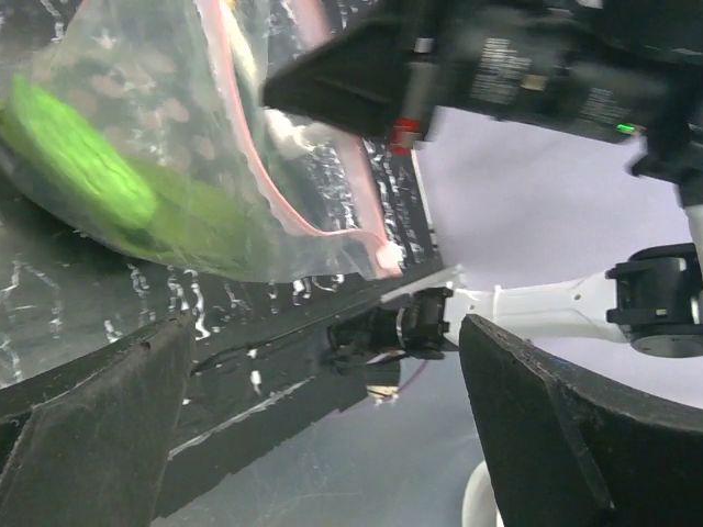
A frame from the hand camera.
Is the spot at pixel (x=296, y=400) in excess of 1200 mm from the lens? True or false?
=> False.
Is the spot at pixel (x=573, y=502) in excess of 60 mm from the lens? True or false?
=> True.
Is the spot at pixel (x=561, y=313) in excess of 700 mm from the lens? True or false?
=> False.
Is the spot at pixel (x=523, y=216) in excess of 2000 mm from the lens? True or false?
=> False.
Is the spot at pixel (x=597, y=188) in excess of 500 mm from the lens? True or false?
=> True.
